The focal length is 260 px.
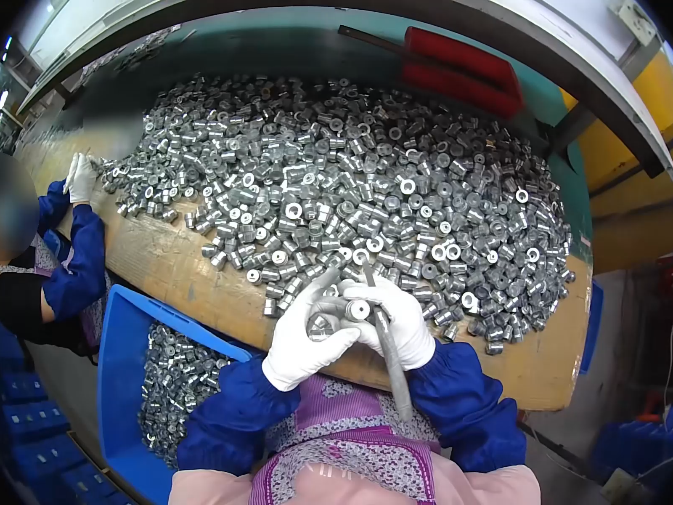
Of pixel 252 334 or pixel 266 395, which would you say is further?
pixel 252 334

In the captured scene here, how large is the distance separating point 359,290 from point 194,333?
285 mm

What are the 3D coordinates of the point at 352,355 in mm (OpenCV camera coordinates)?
(23, 150, 355)

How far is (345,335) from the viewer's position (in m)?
0.25

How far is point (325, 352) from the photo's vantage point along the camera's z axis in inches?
9.82

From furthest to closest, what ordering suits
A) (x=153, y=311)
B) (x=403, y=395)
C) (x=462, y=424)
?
1. (x=153, y=311)
2. (x=462, y=424)
3. (x=403, y=395)

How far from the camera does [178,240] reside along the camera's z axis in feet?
1.34

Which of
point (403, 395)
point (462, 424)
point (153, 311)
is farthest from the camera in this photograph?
point (153, 311)

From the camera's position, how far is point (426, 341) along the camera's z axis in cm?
28.2

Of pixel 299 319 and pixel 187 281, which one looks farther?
pixel 187 281

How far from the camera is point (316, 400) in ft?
1.30

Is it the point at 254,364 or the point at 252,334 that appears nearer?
the point at 254,364

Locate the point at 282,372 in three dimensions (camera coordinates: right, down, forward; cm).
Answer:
(-6.0, 13.2, 25.8)

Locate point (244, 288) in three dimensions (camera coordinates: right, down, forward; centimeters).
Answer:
(-14.3, 5.5, 38.3)

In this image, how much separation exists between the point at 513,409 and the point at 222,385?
0.40 metres

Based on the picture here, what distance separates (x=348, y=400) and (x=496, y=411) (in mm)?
245

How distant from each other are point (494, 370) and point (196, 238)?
1.875 ft

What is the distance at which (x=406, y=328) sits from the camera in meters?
0.26

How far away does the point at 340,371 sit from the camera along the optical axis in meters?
0.36

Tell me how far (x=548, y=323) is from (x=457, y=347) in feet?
0.75

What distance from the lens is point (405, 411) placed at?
0.23 meters

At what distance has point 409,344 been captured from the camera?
265mm

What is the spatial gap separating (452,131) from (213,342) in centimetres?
54.8
